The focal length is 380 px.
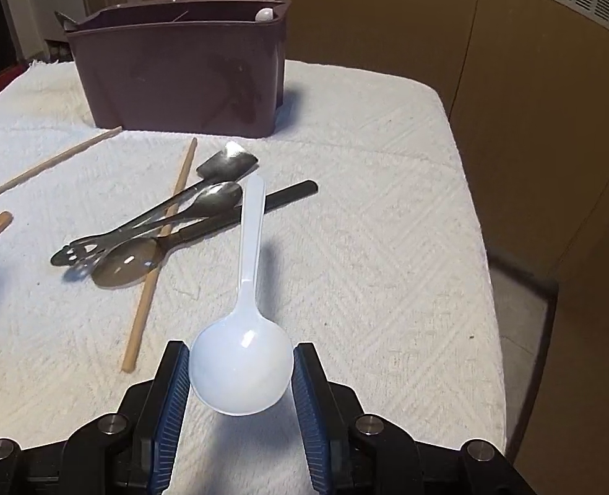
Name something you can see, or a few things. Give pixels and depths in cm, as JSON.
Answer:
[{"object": "white plastic spoon", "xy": [244, 359], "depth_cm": 11.8}]

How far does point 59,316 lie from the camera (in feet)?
0.619

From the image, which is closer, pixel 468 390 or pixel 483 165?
pixel 468 390

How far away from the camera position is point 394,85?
40.2 centimetres

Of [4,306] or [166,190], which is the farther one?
[166,190]

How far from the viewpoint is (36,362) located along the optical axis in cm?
16.7

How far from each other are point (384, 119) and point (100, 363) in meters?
0.315

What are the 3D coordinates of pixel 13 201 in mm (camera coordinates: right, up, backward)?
(-238, 40, -246)

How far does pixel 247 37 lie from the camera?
242mm

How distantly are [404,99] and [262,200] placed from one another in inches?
11.04

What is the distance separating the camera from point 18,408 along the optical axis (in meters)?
0.148

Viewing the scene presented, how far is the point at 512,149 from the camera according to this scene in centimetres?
67.4

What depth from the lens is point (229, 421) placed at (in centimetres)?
16.5

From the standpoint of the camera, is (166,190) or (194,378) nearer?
(194,378)

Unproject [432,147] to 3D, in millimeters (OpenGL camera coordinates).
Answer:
(119, 90, -328)

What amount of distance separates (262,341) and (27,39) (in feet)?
8.336

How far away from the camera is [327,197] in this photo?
0.892 ft

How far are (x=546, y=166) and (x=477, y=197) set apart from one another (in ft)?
0.618
